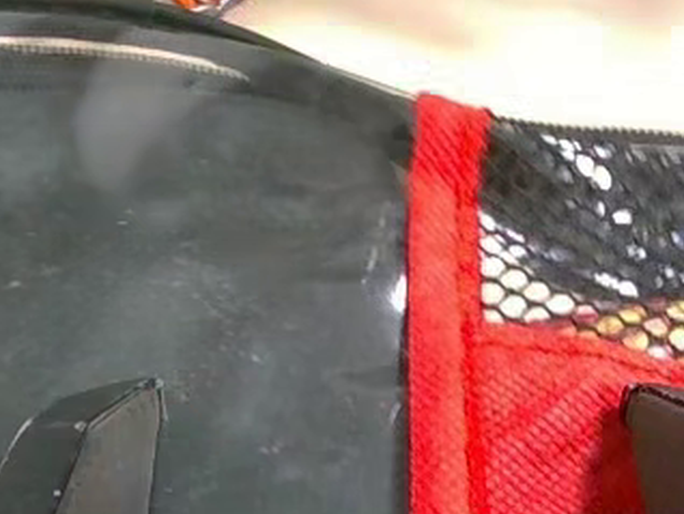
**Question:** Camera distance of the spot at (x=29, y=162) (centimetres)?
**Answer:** Approx. 13.8 centimetres.

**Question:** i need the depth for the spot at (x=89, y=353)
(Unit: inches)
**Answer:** Approx. 4.5 inches.

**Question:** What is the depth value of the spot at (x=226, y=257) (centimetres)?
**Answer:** Approx. 12.6 centimetres.

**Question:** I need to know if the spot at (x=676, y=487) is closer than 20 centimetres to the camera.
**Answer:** Yep.

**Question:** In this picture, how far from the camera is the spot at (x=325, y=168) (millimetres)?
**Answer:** Approx. 137 millimetres.

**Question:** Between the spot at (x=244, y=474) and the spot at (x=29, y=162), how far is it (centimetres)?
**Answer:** Approx. 6.7 centimetres.

